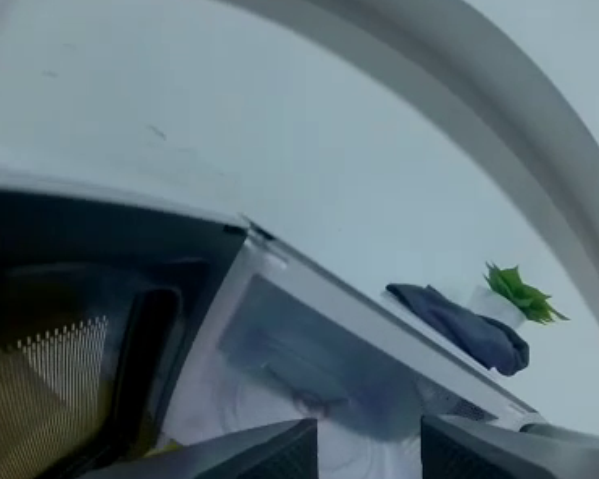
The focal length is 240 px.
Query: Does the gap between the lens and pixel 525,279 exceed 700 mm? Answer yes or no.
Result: No.
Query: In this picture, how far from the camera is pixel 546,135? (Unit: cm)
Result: 35.1
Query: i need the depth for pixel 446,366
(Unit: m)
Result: 0.158
